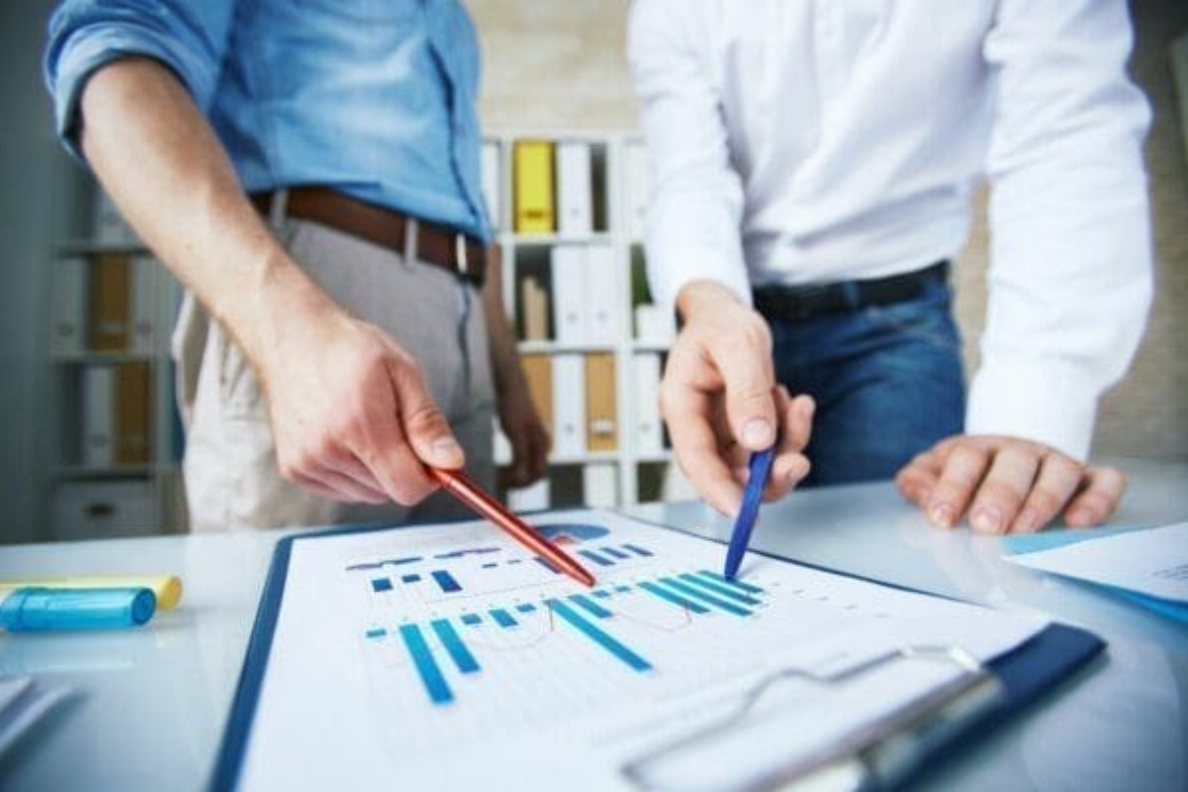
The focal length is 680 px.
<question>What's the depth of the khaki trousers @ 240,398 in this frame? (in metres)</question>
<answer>0.92m</answer>
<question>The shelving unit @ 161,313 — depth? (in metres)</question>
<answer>2.15m</answer>
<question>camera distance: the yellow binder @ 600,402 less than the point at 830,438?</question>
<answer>no</answer>
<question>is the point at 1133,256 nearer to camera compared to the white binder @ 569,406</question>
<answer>yes</answer>
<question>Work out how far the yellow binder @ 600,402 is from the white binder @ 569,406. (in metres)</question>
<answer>0.10m</answer>
